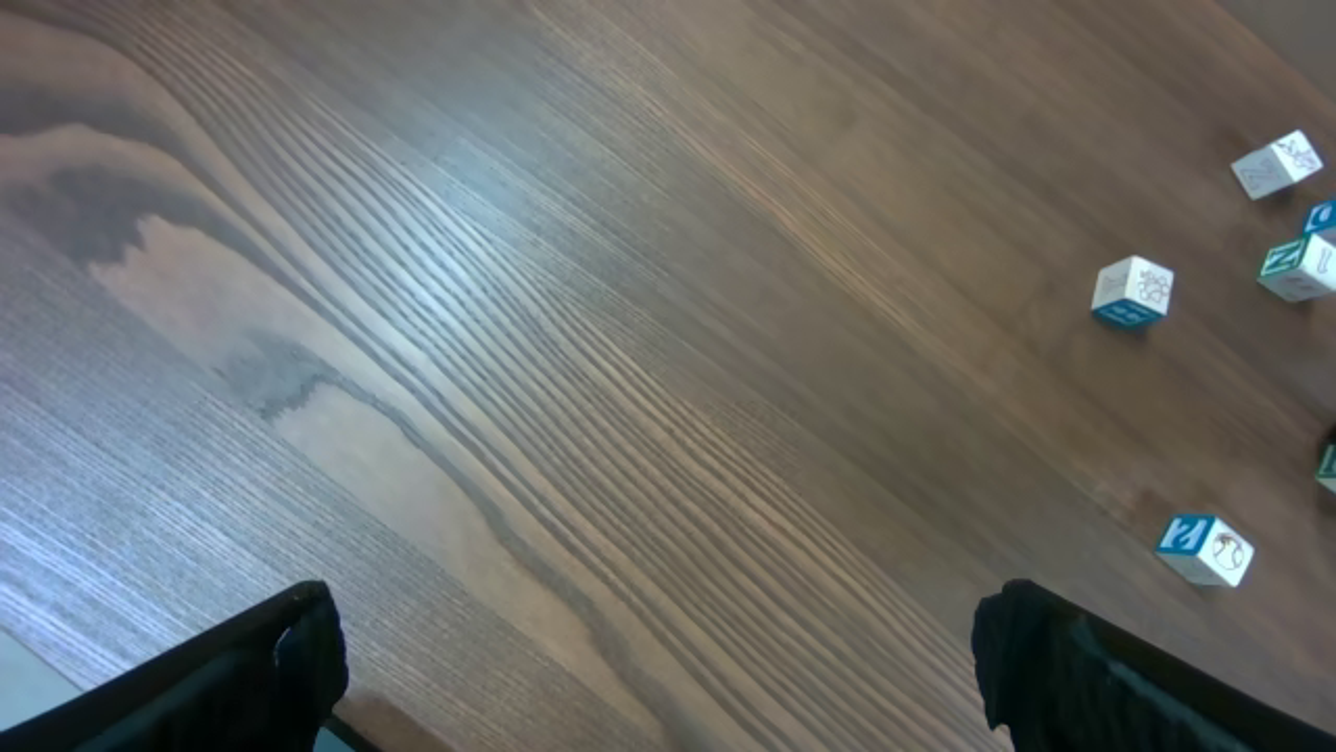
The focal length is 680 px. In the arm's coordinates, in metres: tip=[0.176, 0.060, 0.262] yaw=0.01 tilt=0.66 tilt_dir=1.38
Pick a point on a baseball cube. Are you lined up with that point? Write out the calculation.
Baseball cube: pixel (1203, 550)
Where the gripper would land, going straight down: (587, 533)
Error right in the image: about 0.356 m
Error up in the image: about -0.010 m
Image right, in the arm's axes = (cos(yaw), sin(yaw)) = (cos(0.01), sin(0.01)) = (1.000, 0.010)
Image up, in the arm's axes = (-sin(yaw), cos(yaw)) = (-0.010, 1.000)
Move = error right * image right + error up * image up = 0.356 * (1.000, 0.010) + (-0.010) * (-0.010, 1.000) = (0.356, -0.006) m
Goal = tip + move = (0.176, 0.060) + (0.356, -0.006) = (0.532, 0.054) m
Length of the move = sqrt(0.356^2 + (-0.006)^2) = 0.356 m
Lined up (within 0.02 m)? 0.356 >= 0.02, so no
